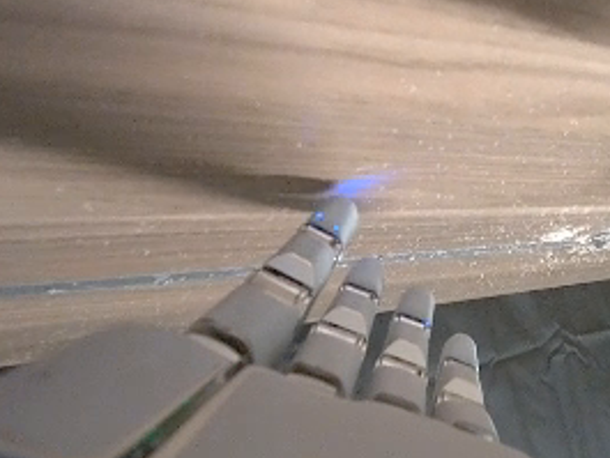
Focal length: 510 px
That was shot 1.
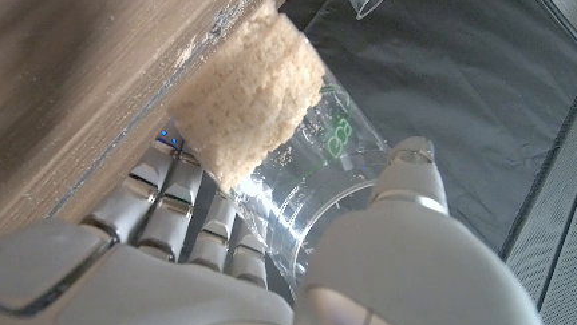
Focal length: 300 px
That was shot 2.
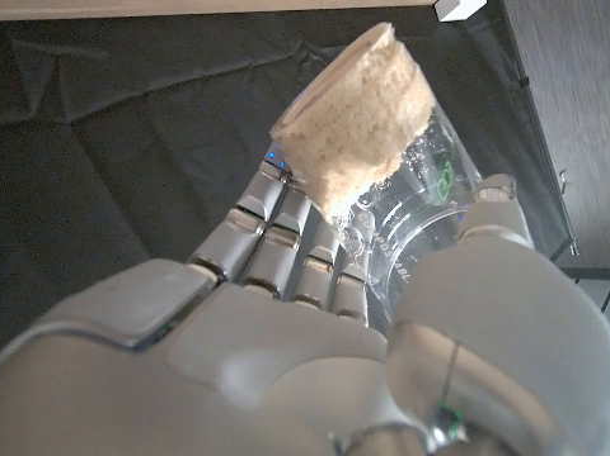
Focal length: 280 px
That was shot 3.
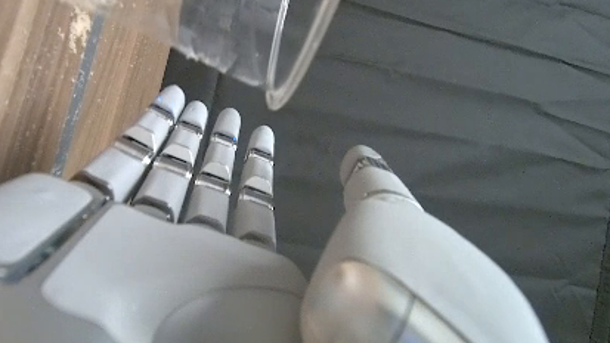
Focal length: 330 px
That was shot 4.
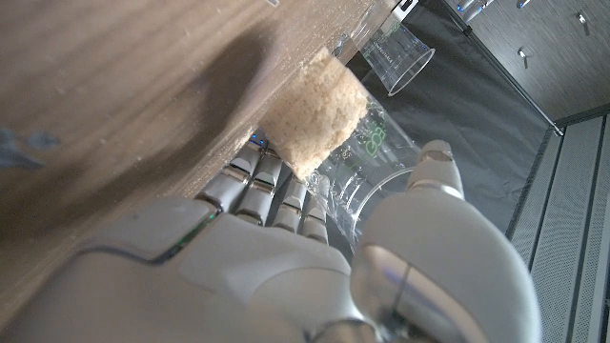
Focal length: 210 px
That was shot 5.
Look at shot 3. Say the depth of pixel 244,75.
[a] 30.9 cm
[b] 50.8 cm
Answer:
[b] 50.8 cm
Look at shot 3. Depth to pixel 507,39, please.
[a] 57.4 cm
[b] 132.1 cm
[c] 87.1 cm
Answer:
[c] 87.1 cm
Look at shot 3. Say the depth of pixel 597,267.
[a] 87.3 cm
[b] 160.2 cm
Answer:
[b] 160.2 cm
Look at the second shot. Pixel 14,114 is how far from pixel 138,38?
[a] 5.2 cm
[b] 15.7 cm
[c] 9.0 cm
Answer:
[c] 9.0 cm
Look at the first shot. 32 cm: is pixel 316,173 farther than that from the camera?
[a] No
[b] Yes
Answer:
[a] No
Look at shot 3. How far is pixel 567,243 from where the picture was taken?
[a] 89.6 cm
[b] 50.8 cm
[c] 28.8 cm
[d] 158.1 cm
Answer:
[a] 89.6 cm
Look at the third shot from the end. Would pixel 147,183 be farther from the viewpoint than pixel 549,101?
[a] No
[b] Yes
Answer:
[a] No
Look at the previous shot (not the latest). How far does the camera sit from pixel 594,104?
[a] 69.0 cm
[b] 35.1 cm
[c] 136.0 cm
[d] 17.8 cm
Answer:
[a] 69.0 cm
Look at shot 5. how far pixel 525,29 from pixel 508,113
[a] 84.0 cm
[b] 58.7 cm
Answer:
[a] 84.0 cm
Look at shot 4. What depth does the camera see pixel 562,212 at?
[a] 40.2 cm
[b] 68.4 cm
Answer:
[b] 68.4 cm
